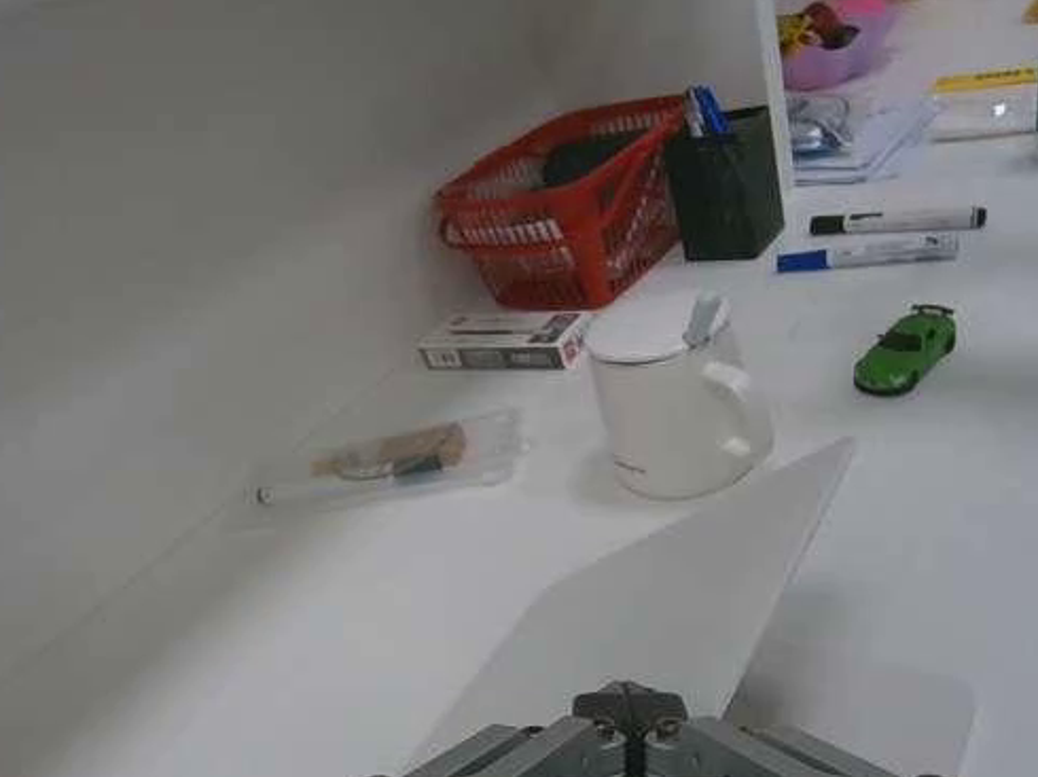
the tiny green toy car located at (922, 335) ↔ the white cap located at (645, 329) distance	0.19 meters
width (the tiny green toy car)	0.04 meters
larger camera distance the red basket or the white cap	The red basket
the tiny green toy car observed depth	0.52 meters
